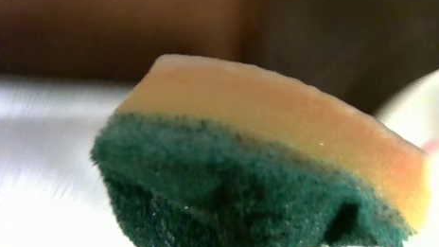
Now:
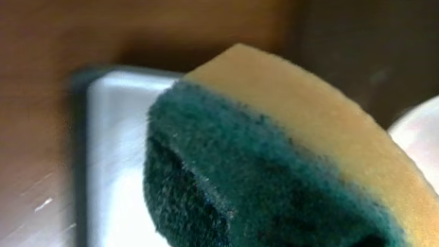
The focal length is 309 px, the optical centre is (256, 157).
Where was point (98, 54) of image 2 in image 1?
out of view
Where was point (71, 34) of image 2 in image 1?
out of view
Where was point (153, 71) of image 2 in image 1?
[6, 63]
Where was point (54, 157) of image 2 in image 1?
out of view
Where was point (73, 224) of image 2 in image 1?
out of view
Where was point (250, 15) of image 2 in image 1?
out of view
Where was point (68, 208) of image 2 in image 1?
out of view
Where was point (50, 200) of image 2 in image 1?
out of view
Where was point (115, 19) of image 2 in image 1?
out of view
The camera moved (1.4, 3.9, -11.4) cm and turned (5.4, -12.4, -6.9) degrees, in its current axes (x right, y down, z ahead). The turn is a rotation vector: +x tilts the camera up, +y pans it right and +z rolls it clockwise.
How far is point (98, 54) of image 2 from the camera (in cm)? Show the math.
Same point in image 1: out of view, so can't triangulate
Estimated depth ≈ 29.9 cm
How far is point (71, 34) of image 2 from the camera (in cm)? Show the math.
Same point in image 1: out of view, so can't triangulate
Estimated depth ≈ 29.7 cm
